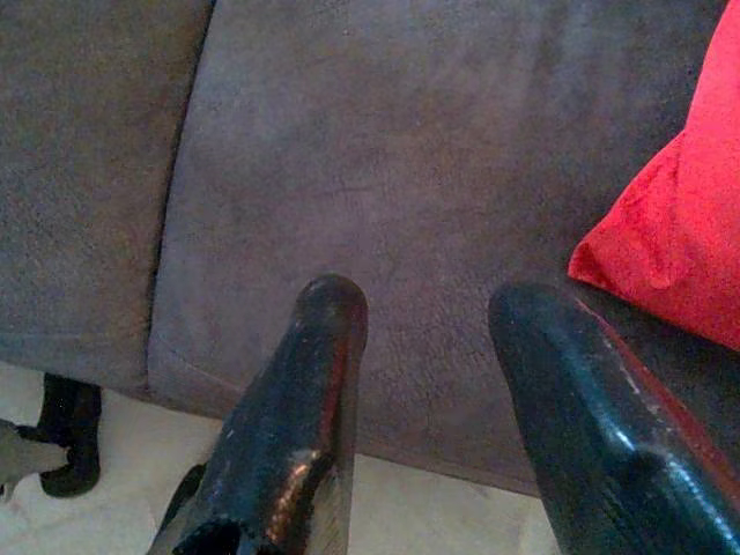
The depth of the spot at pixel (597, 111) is 23.1 centimetres.
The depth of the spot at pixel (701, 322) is 21.0 centimetres.
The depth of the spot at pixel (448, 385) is 25.1 centimetres.
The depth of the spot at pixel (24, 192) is 24.8 centimetres.
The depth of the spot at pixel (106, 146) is 25.3 centimetres.
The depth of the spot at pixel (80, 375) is 30.4 centimetres.
